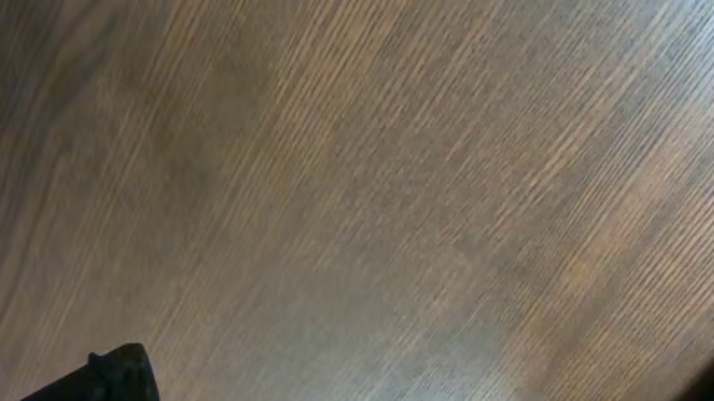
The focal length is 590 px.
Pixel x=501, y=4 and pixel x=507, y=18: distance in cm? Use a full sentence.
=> A string stretched from pixel x=501, y=4 to pixel x=507, y=18 would measure 0.6 cm.
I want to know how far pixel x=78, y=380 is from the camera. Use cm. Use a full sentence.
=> Pixel x=78, y=380 appears at a camera distance of 8.6 cm.
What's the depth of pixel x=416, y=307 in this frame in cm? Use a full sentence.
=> From the lens, pixel x=416, y=307 is about 28.7 cm away.
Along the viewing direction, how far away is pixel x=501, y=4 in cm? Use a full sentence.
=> In camera coordinates, pixel x=501, y=4 has a depth of 22.0 cm.
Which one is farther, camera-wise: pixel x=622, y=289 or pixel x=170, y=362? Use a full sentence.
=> Looking at pixel x=622, y=289 and pixel x=170, y=362, the one further back is pixel x=170, y=362.
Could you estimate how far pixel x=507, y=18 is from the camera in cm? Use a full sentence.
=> Pixel x=507, y=18 lies at roughly 22.2 cm from the camera.
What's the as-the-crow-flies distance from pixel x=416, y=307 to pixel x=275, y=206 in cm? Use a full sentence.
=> Pixel x=275, y=206 lies at a distance from pixel x=416, y=307 of about 8.3 cm.
